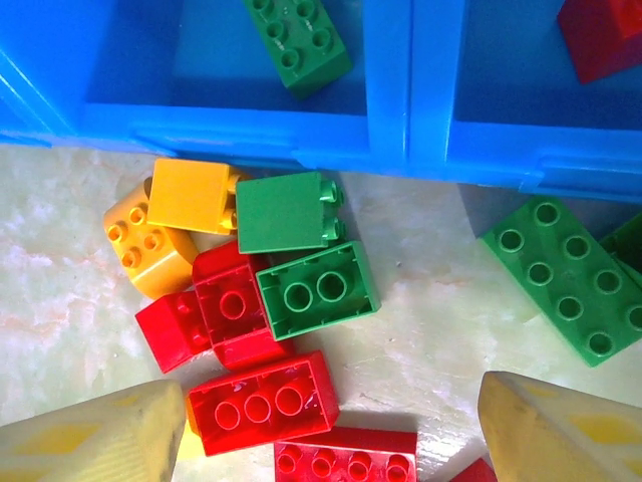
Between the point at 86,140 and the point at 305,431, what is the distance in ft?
0.528

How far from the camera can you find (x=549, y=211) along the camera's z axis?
14.9cm

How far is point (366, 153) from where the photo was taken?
132 millimetres

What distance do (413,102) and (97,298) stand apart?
21.3 centimetres

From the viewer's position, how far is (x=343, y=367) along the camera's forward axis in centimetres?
18.9

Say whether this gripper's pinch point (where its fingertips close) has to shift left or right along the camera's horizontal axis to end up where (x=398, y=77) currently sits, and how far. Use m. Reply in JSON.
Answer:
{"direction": "right", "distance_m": 0.018}

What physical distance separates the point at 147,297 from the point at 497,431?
0.194 m

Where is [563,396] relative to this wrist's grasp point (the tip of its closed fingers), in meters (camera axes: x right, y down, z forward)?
(0.045, -0.007, -0.018)

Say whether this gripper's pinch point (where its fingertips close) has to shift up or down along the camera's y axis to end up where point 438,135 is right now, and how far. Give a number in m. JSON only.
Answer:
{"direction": "up", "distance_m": 0.068}

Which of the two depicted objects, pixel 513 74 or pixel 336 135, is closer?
pixel 336 135

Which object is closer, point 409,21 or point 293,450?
point 409,21

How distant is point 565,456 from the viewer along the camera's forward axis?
0.199 ft

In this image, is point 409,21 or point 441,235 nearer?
point 409,21

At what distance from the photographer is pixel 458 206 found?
6.96 inches

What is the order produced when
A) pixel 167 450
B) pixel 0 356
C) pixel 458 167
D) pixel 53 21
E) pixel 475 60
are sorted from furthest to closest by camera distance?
1. pixel 0 356
2. pixel 475 60
3. pixel 53 21
4. pixel 458 167
5. pixel 167 450

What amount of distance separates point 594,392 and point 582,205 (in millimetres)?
78

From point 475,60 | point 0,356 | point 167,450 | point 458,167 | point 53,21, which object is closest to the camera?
point 167,450

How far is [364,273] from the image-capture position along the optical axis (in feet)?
0.538

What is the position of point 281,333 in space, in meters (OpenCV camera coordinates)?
(-0.019, 0.041, 0.174)

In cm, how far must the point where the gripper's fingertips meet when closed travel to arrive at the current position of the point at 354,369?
9.8

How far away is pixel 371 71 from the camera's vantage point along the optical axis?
10.4 cm

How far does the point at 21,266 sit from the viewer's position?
247 mm

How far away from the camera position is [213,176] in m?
0.176

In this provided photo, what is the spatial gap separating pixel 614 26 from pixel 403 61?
86 millimetres

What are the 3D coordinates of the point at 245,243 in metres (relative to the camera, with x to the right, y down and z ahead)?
(-0.034, 0.001, 0.170)

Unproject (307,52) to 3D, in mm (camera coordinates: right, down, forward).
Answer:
(-7, -85, 174)

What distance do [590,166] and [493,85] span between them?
72 mm
